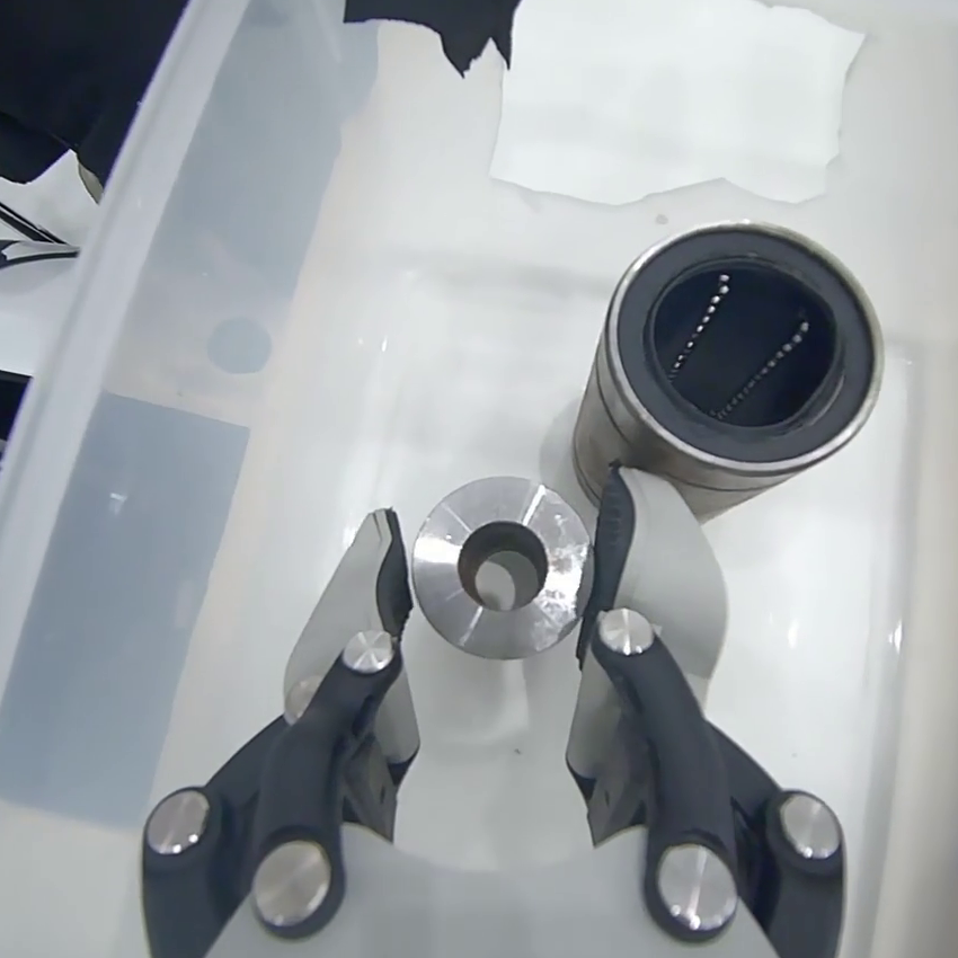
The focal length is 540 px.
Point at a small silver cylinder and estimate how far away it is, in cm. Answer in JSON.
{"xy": [739, 355], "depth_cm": 12.3}
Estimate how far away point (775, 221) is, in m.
0.134
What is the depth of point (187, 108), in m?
0.079
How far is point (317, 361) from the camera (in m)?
0.172
